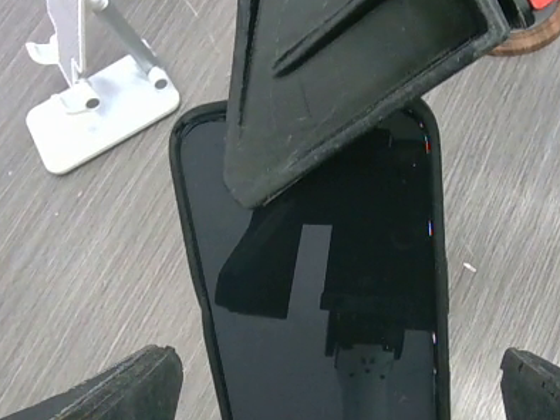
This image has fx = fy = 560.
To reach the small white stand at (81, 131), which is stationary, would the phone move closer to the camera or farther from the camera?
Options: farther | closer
farther
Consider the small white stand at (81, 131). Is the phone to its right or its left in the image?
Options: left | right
right
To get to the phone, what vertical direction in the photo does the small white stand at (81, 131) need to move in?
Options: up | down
down
